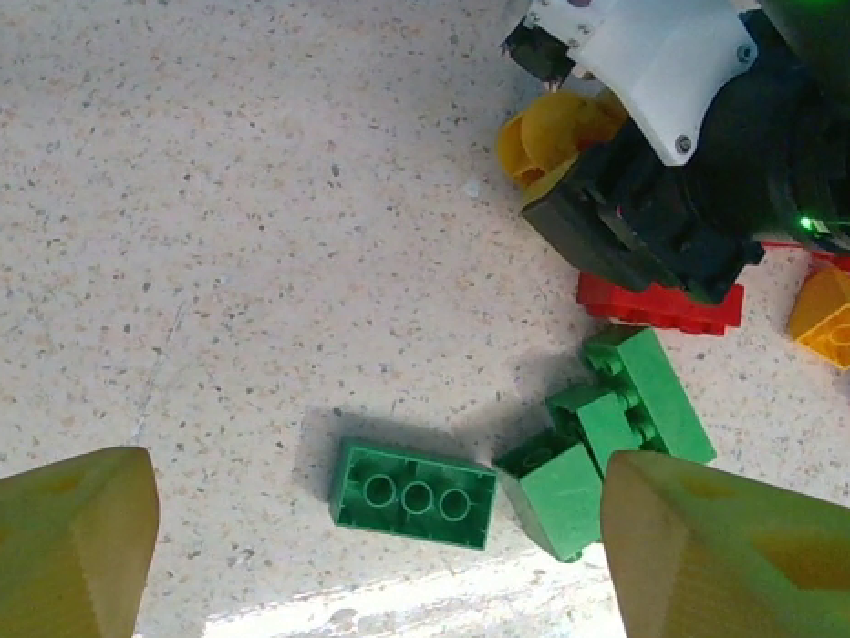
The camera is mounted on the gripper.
If the green lego seen at (551, 478) started tipping sideways toward the green brick seen at (393, 491), which side of the green lego seen at (551, 478), right or left as the camera sees it, would need a brace?

Left

In this photo, which edge of the green brick seen at (393, 491) faces toward the green lego seen at (551, 478): left or right?

Right

